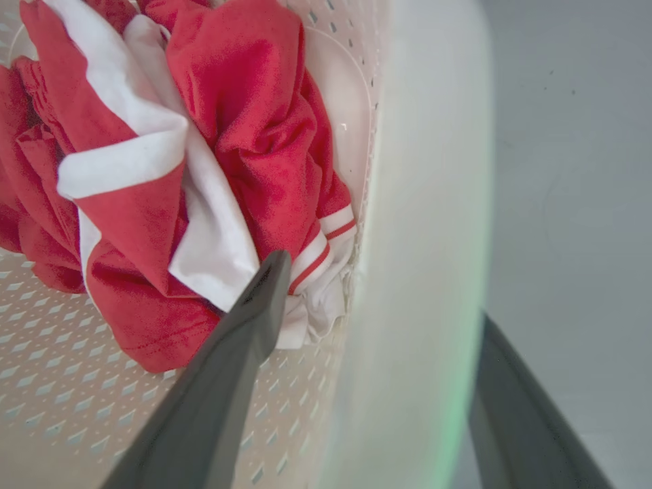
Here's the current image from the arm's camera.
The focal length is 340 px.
Input: If you measured from the camera, would the surface at (x=554, y=155) or the surface at (x=583, y=419) be closer?
Output: the surface at (x=554, y=155)
Input: How long would a straight line from the surface at (x=554, y=155) to the surface at (x=576, y=42) be?
Output: around 6.0 centimeters
Input: Work out how far the surface at (x=577, y=97) is from the camera's viewpoint.
Output: around 17.2 centimeters
Input: Depth reading at the surface at (x=527, y=295)?
Output: around 20.6 centimeters
Input: Camera distance of the surface at (x=637, y=221)?
Output: around 18.0 centimeters
Input: Could you work out the distance between the surface at (x=527, y=295) and the surface at (x=577, y=97)?
Output: around 11.9 centimeters
